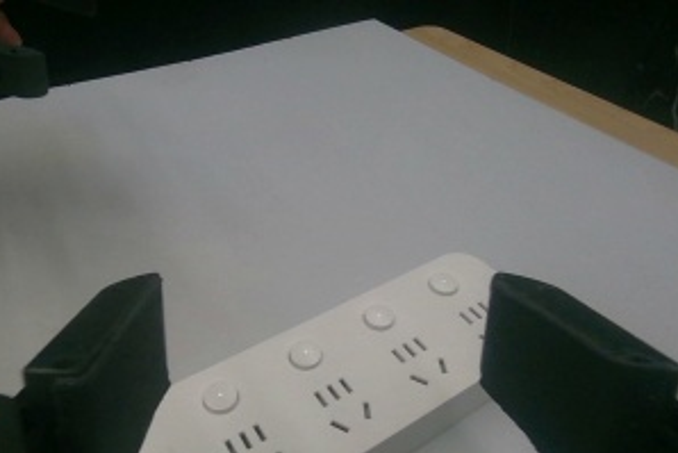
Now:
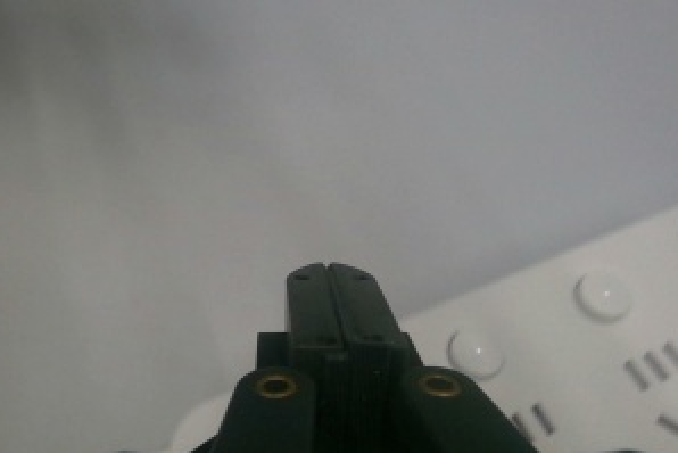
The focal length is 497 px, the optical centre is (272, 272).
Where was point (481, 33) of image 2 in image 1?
[317, 183]
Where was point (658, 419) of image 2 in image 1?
[410, 377]
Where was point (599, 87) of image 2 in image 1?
[392, 210]
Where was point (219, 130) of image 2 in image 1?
[142, 254]
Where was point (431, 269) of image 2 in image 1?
[289, 326]
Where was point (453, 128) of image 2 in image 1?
[301, 241]
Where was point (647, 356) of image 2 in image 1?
[404, 345]
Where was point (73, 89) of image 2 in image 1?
[34, 236]
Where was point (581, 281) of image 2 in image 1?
[366, 310]
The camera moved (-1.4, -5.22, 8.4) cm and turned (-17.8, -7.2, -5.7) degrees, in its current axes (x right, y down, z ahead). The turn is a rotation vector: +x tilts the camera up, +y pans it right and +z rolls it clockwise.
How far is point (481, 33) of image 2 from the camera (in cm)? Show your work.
In image 1: (317, 183)
Lens distortion: small
Corrected for the turn = (317, 183) rotated by (17.8, 7.2, 5.7) degrees = (409, 13)
Disparity in x = 409 - 481 = -72 px
Pixels from centre = 409 - 272 = 137 px
Depth = (focal length · move right - pixels from centre · move ahead) / disparity = (497 · (-1.4) - 137 · 8.4) / (-72) = (-695.8 - 1150.8) / (-72) = -1846.6 / (-72) = 25.6 cm
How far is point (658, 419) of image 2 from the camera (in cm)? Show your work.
In image 1: (410, 377)
Lens distortion: small
Corrected for the turn = (410, 377) rotated by (17.8, 7.2, 5.7) degrees = (473, 239)
Disparity in x = 473 - 658 = -185 px
Pixels from centre = 473 - 272 = 201 px
Depth = (focal length · move right - pixels from centre · move ahead) / disparity = (497 · (-1.4) - 201 · 8.4) / (-185) = (-695.8 - 1688.4) / (-185) = -2384.2 / (-185) = 12.9 cm
